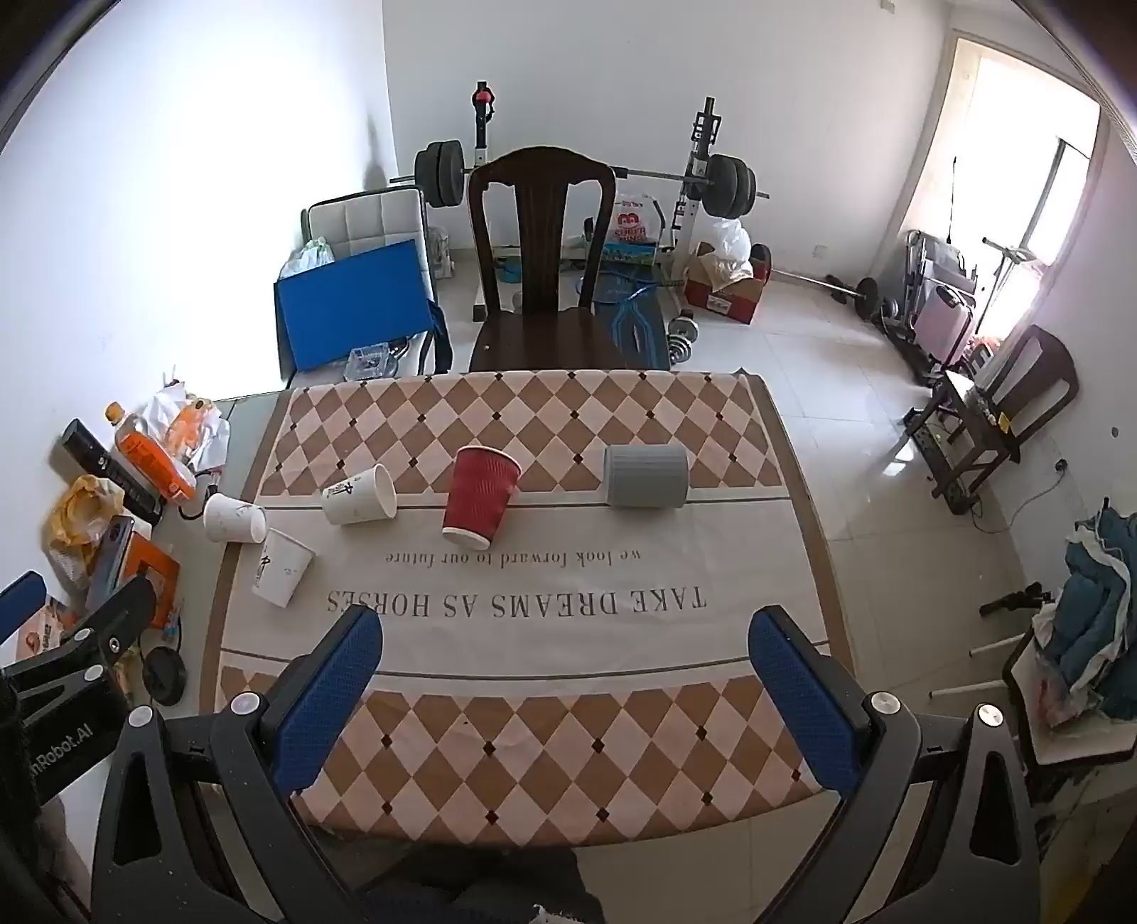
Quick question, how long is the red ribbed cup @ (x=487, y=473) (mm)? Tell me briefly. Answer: Looks like 125 mm.
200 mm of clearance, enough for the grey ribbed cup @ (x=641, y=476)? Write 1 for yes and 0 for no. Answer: 1
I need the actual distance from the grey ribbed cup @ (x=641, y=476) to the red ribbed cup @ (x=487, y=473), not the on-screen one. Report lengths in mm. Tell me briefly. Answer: approx 190 mm
